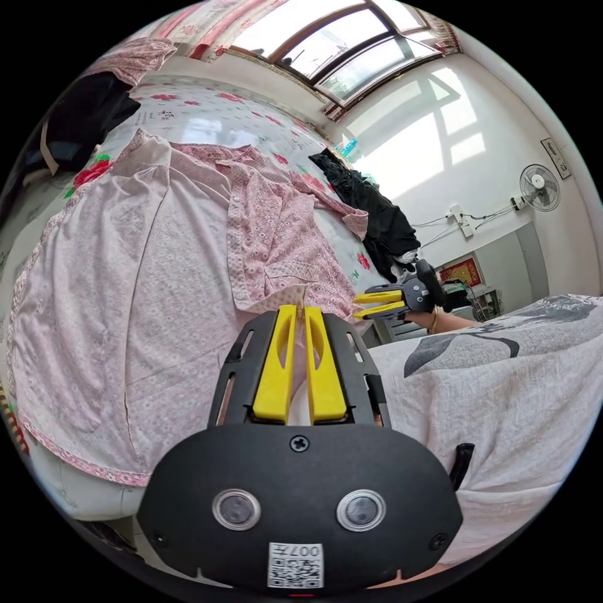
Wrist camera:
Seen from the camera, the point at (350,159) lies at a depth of 160.3 centimeters.
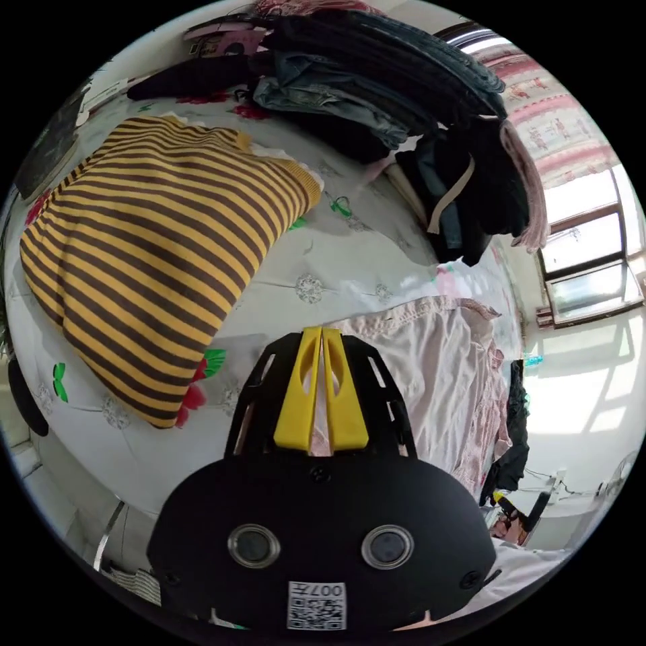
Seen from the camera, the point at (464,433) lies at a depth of 36.5 centimeters.
